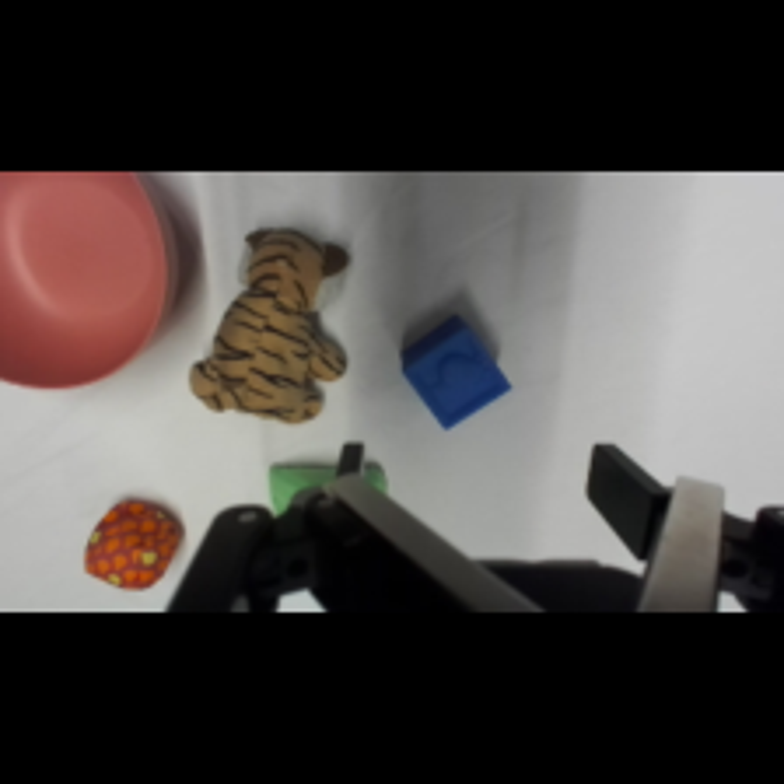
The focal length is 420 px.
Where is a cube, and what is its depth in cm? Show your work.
Location: (456, 369)
Opposite edges: (417, 394), (484, 350)
Span in pixels = sqrt((484 - 417)^2 + (394 - 350)^2) = 80 px
Actual span ≈ 5.5 cm
Distance = focal length * actual span / span in pixels = 420 * 5.5 / 80 = 28.9 cm
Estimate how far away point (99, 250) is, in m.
0.308
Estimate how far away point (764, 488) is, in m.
0.384
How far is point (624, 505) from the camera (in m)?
0.127
